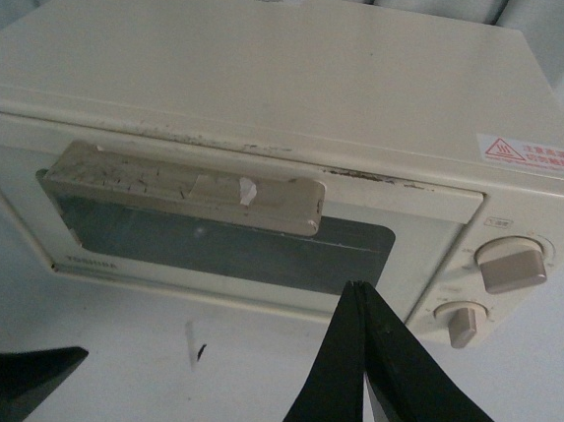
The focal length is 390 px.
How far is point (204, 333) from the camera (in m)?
0.33
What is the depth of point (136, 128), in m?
0.19
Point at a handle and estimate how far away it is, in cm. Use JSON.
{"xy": [183, 193], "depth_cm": 18.7}
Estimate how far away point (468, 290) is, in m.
0.26
